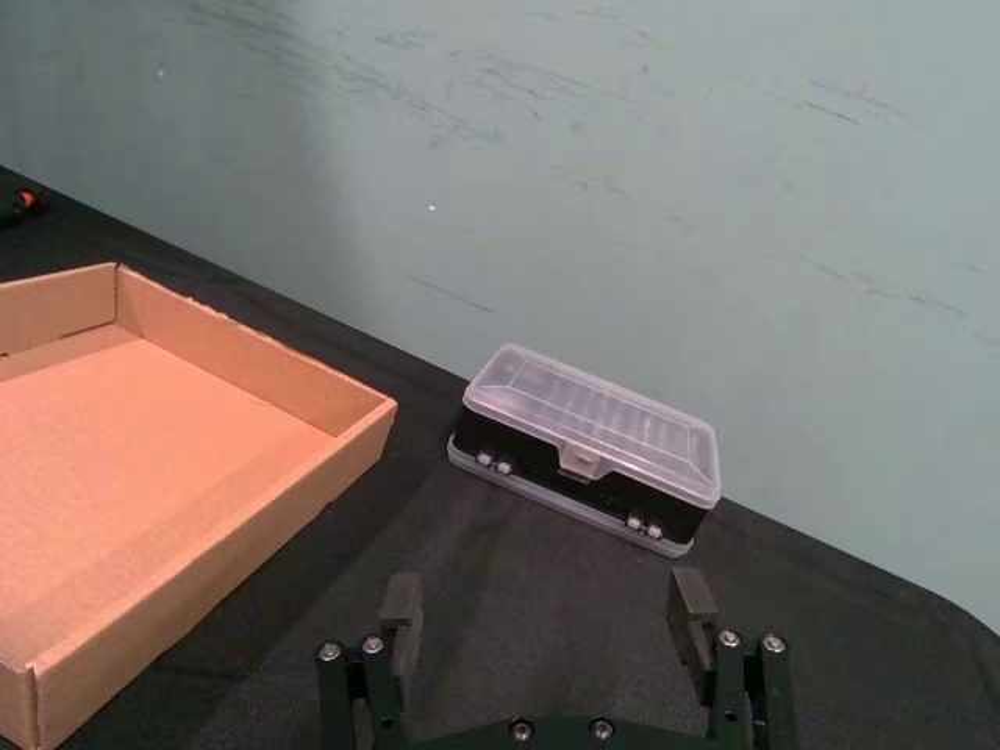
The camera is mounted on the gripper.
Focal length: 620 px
Taking its longest dimension, the box at <585, 446> measures about 0.153 meters.
Measured from the camera, the box at <585, 446> is 0.351 meters away.
